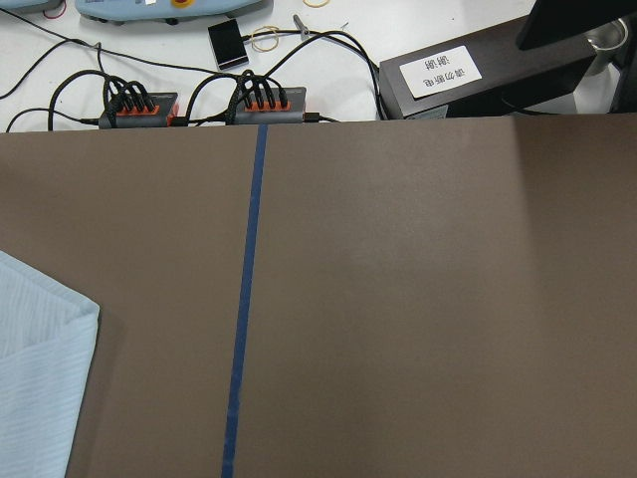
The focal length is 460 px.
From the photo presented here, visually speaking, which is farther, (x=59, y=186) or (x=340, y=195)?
(x=59, y=186)

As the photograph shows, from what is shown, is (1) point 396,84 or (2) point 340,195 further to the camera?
(1) point 396,84

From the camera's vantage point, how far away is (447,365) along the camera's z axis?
0.385 meters

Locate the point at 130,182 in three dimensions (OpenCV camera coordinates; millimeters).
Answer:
(-196, -57, 477)

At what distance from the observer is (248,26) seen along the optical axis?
0.660m

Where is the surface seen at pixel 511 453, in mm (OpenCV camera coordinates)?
(149, 169, 359)

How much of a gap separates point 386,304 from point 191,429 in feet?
0.650

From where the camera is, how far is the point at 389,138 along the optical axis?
461 millimetres

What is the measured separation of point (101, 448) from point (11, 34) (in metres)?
0.656

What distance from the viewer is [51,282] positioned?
44.9 cm

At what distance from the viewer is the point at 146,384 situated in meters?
0.408

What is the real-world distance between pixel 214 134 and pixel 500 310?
32.8cm

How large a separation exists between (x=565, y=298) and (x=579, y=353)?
0.046 metres

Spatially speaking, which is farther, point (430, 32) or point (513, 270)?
point (430, 32)

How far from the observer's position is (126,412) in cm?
40.1

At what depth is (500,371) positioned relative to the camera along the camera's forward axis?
1.245 feet

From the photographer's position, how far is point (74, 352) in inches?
16.25

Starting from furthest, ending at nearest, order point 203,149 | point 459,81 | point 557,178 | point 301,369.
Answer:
1. point 459,81
2. point 203,149
3. point 557,178
4. point 301,369

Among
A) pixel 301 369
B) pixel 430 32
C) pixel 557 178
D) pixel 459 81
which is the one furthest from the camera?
pixel 430 32

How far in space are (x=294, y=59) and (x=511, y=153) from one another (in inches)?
13.21

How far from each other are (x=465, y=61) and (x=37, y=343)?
1.748ft

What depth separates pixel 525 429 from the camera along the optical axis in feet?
1.192

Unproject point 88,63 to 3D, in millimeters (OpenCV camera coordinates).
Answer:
(-339, -255, 672)
